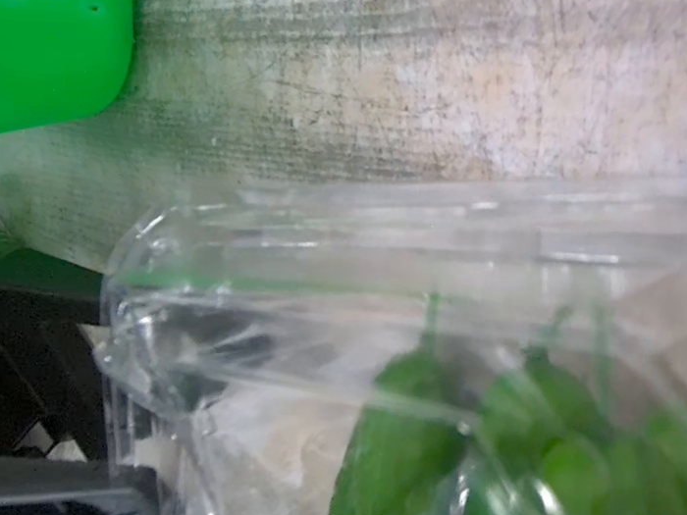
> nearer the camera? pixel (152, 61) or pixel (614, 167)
Pixel (614, 167), I think.
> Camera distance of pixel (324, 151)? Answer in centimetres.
About 20.0 centimetres from the camera.
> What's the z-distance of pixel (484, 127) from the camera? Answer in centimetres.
Pixel (484, 127) sits about 15.3 centimetres away.
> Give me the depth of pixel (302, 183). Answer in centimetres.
Looks like 21.0 centimetres.
